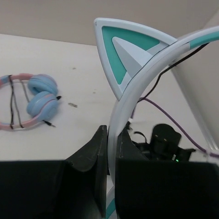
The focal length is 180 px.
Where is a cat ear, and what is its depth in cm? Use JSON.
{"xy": [126, 50], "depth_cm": 11.4}
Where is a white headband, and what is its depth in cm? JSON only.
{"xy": [128, 107], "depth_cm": 12.2}
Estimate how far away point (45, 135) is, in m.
0.520
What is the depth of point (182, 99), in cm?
85.5
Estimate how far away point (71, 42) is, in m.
0.763
